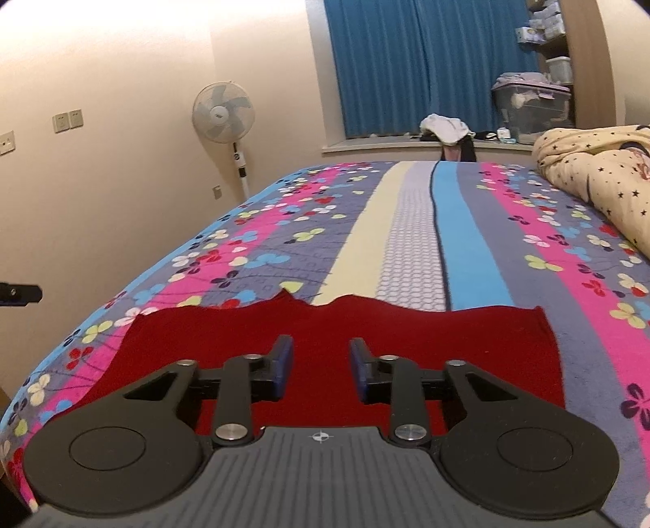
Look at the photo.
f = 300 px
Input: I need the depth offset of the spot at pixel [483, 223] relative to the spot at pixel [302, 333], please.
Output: 30.1 cm
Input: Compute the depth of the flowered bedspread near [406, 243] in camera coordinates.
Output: 60.8 cm
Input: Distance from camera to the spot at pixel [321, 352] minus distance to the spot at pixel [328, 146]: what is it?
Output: -178.0 cm
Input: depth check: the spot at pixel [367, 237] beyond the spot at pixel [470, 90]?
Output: no
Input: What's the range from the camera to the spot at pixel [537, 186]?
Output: 96.2 cm
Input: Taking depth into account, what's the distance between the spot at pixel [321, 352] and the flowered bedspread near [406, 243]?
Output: 35.6 cm
